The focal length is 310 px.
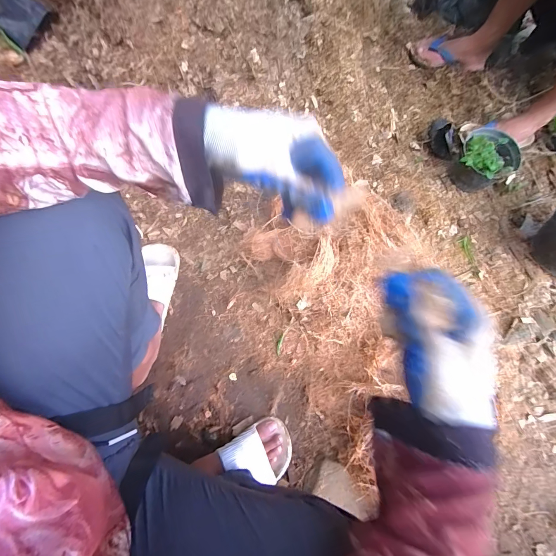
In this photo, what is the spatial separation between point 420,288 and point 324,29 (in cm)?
75.6

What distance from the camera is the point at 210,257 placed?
2.521ft

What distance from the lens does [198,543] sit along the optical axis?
1.060ft

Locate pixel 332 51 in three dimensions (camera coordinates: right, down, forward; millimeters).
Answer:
(129, -534, 739)

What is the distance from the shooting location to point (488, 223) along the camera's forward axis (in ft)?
2.782

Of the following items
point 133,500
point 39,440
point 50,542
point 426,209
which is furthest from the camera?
point 426,209

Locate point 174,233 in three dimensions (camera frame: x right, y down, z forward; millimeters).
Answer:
(-259, -113, 786)

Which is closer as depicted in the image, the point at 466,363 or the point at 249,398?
the point at 466,363

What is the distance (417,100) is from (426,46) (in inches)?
7.49

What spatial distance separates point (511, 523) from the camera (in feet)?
2.149

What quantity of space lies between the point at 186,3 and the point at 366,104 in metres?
0.467

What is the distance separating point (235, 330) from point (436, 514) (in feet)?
1.822

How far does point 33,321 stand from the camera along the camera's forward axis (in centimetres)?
35.8

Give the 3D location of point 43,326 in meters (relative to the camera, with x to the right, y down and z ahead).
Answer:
(-0.273, 0.056, 0.364)

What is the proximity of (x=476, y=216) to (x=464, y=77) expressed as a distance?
0.465 meters

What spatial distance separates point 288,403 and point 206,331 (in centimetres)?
24.9

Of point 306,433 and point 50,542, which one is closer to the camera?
point 50,542

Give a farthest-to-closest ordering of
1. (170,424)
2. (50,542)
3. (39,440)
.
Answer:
(170,424) > (39,440) > (50,542)

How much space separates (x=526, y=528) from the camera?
0.653 m

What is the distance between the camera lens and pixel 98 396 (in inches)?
15.85

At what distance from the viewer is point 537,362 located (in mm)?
741

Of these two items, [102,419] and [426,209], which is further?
[426,209]

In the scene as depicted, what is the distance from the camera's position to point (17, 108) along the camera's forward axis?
0.797 ft
